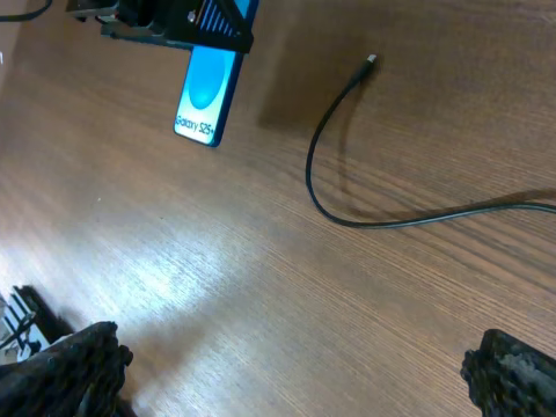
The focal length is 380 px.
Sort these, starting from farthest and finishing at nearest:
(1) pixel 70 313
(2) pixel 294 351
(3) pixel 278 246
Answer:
(1) pixel 70 313, (3) pixel 278 246, (2) pixel 294 351

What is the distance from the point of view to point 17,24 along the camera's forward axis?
2.581 ft

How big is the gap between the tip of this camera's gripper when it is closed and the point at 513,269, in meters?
0.20

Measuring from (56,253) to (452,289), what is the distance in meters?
0.56

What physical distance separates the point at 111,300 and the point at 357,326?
33.5 centimetres

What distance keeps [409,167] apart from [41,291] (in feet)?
1.92

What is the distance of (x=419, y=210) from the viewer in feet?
0.90

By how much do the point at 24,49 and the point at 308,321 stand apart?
80.6 centimetres

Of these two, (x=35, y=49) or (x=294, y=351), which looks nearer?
(x=294, y=351)

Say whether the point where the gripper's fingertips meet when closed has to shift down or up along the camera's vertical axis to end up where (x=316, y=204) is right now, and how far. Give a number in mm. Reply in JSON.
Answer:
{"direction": "up", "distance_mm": 38}

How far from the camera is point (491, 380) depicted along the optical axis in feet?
0.28

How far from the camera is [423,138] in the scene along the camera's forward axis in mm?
279

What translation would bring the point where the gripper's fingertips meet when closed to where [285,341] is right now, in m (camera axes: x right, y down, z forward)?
(0.001, 0.081, 0.234)

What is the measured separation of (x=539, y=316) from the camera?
8.75 inches

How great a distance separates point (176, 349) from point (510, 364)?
0.38 metres

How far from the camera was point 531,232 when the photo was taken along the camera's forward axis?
23.0 cm

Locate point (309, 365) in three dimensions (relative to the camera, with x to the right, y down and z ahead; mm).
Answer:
(27, 131, 312)

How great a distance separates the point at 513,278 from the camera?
0.765 feet

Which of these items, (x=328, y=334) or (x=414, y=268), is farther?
(x=328, y=334)

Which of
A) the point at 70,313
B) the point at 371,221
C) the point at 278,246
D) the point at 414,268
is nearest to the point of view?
the point at 414,268

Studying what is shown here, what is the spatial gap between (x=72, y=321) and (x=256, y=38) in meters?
0.45

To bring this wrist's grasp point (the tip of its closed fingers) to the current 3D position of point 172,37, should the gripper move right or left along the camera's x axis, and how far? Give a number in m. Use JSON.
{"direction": "left", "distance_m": 0.072}

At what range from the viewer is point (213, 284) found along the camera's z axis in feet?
1.27

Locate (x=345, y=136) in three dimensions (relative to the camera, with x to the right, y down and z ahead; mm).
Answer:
(58, -62, 319)

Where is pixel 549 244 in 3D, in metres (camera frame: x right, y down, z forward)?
(0.170, 0.023, 0.223)

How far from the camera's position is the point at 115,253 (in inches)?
19.47

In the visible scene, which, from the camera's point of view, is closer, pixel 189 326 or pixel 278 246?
pixel 278 246
